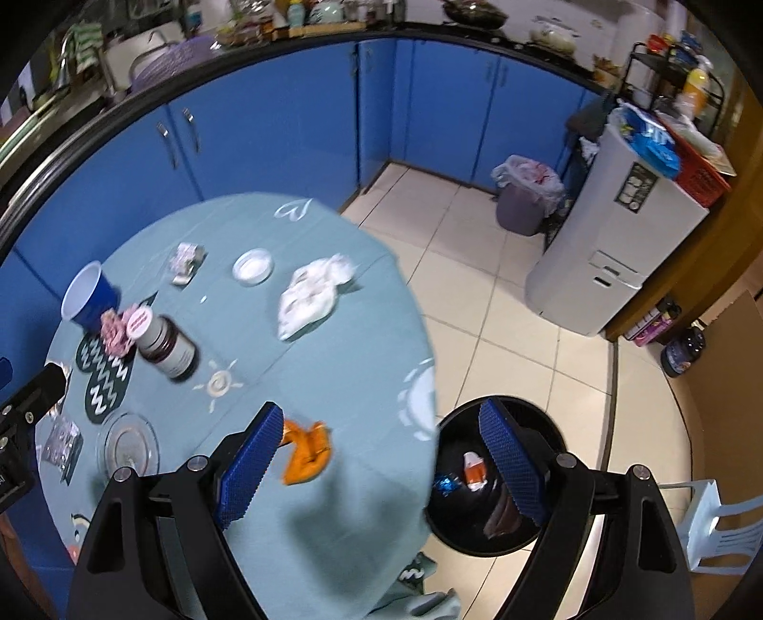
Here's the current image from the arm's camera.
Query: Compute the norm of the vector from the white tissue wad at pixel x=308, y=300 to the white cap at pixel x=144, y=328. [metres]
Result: 0.14 m.
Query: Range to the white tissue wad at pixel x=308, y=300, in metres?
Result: 0.24 m.
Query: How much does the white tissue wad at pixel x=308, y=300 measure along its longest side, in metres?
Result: 0.09 m.
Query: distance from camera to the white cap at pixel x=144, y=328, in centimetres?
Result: 17 cm.
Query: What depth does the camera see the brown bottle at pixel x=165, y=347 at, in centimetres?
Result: 19 cm.
